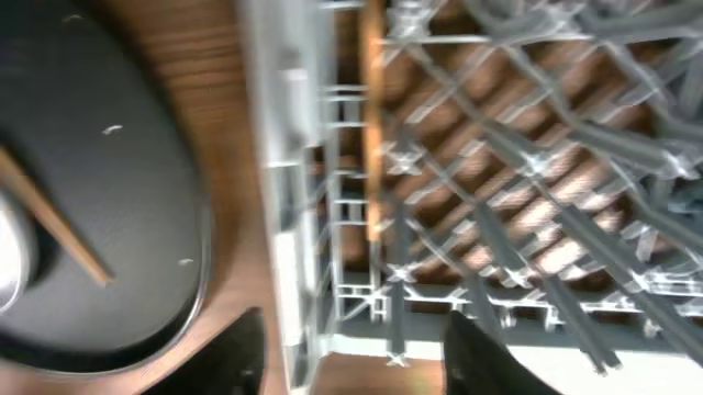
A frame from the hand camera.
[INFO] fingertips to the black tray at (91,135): Left by 194 mm, up by 3 mm, forward by 187 mm
